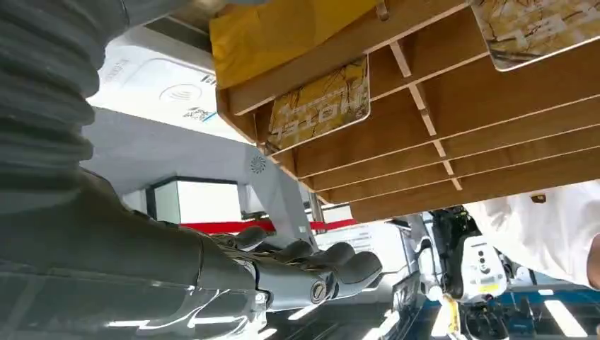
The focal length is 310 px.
Check: the point at (x=525, y=57) nearer than 5 inches to camera? Return JSON. Answer: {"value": true}
For the log: distance between the point at (x=231, y=66) and the point at (x=525, y=57) (inches)? Return JSON. Answer: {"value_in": 5.6}
Which of the point at (x=231, y=66) and the point at (x=322, y=60) is at the greater distance from the camera? Return JSON. Answer: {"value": "point at (x=231, y=66)"}
How far off is the point at (x=576, y=279) from the point at (x=556, y=167) (inches)? Return JSON. Answer: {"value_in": 26.1}
The point at (x=576, y=279) — depth (inches)? Return JSON. Answer: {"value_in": 26.0}
Tell me how far into the scene the point at (x=489, y=161) sits, measured from the camera. In inches, please. Return JSON. Answer: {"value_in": 8.2}
between the point at (x=556, y=167) and the point at (x=380, y=68) which is further from camera
Return JSON. Answer: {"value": "point at (x=556, y=167)"}
